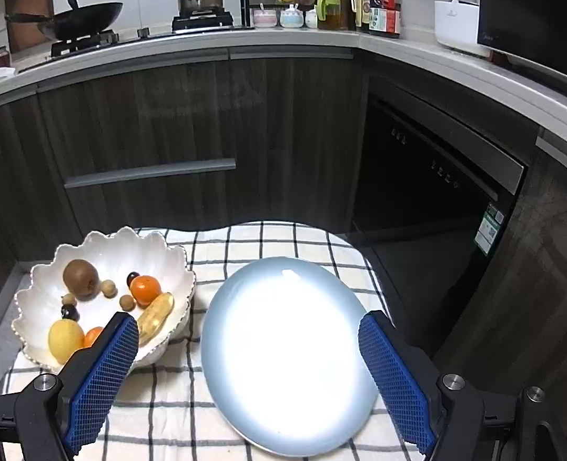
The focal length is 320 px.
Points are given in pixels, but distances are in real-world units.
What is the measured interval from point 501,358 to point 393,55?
0.68 metres

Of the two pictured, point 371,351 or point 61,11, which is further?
point 61,11

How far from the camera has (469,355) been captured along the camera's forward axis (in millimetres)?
549

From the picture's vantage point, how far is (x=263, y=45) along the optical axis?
2.586 ft

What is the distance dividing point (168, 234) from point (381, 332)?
56.9cm

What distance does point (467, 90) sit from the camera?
1.572 feet

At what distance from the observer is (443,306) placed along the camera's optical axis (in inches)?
25.96

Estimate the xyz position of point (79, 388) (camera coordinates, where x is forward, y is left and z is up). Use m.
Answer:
(0.065, 0.052, -0.042)

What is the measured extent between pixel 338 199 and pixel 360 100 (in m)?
0.37

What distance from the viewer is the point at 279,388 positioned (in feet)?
1.21

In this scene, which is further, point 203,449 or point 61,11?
point 61,11

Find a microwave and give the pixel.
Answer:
(559,27)

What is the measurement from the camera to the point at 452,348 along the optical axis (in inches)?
24.25

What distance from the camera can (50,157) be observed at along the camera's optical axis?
83.4 centimetres

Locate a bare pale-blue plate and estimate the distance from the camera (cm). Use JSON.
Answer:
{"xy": [285, 353], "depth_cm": 41.0}

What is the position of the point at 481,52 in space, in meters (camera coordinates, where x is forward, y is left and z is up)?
(0.655, -0.545, 0.464)

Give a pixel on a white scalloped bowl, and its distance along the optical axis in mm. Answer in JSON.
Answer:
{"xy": [43, 285], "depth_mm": 416}

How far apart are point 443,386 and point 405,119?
761 millimetres

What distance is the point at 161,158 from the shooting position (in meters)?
0.94

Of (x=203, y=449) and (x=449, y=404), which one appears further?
(x=203, y=449)
